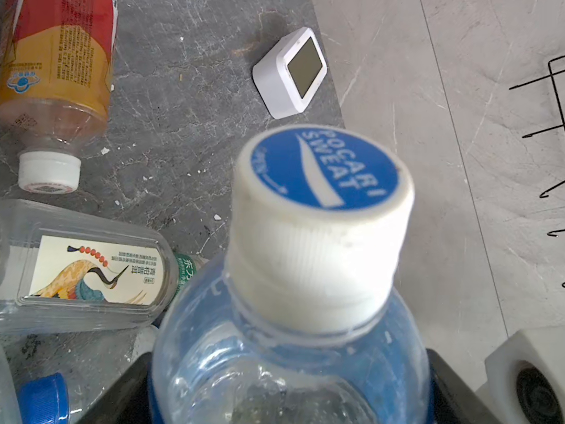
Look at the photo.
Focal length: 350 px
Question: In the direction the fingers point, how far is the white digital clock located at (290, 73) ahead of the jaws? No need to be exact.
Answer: 15 inches.

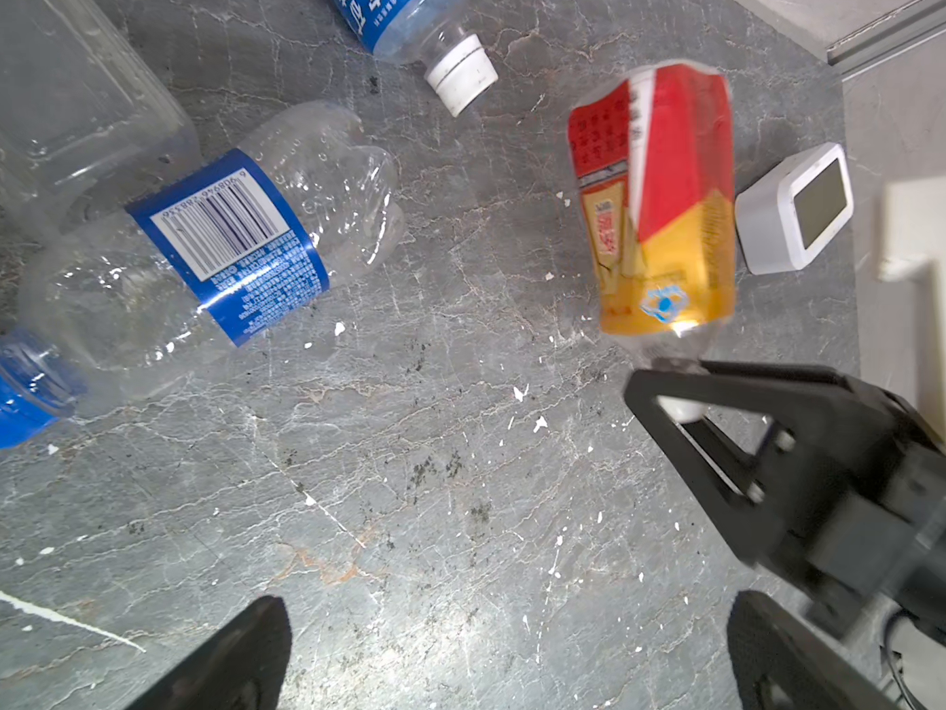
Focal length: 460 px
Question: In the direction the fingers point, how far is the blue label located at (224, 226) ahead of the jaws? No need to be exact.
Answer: 4 inches.

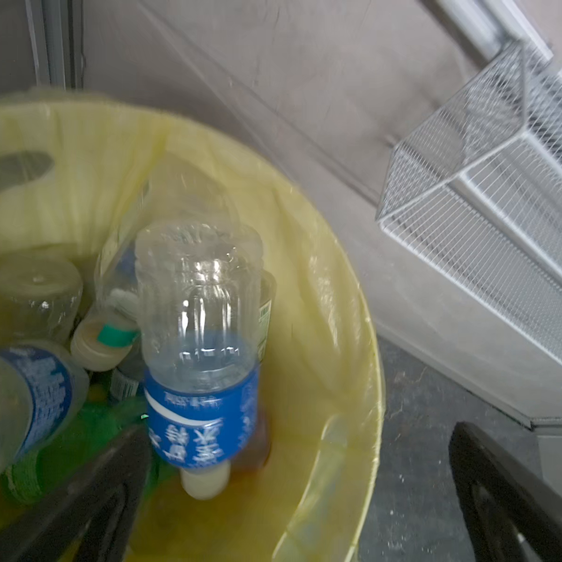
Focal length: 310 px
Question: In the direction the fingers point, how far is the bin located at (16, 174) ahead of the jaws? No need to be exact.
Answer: 5 inches.

